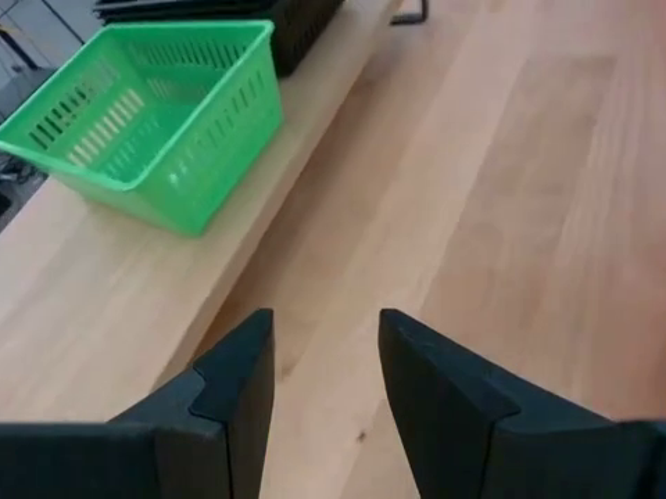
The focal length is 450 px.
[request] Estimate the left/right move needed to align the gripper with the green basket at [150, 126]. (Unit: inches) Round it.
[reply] Left: 4 in
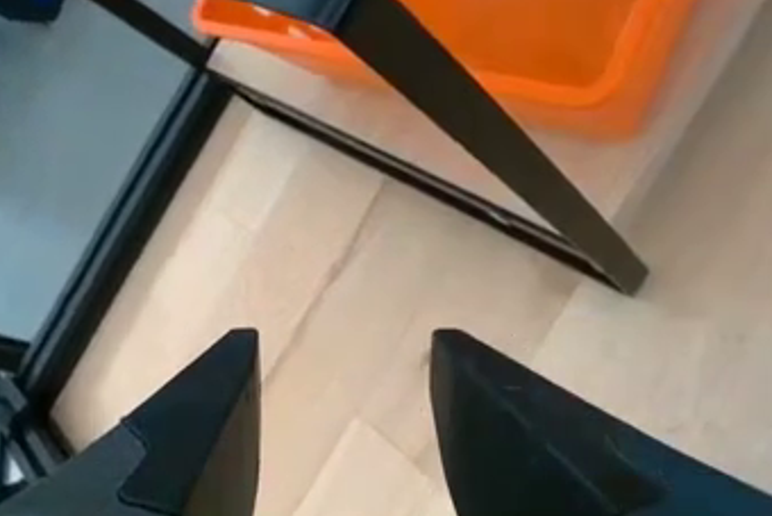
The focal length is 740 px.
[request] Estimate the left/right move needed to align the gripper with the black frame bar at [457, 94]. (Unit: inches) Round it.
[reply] Right: 1 in
